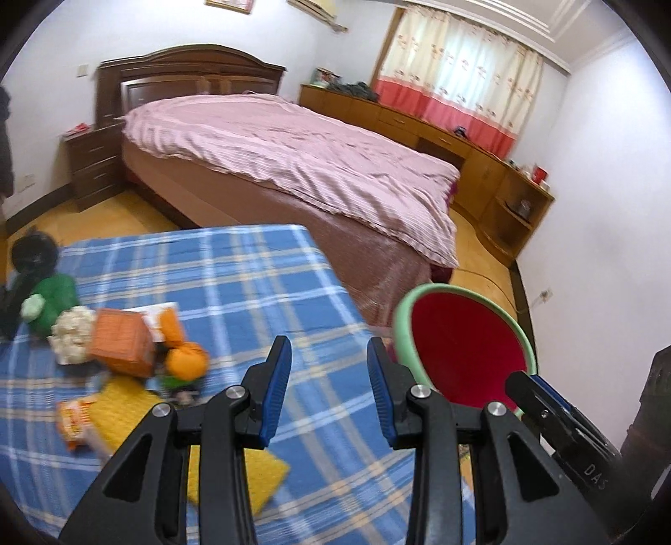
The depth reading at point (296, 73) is 2523 mm.
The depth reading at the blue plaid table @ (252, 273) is 329 mm.
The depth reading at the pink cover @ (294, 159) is 843 mm.
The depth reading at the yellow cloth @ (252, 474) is 145 mm.
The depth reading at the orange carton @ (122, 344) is 144 mm.
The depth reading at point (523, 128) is 2039 mm.
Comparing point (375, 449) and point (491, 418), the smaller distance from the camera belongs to point (491, 418).
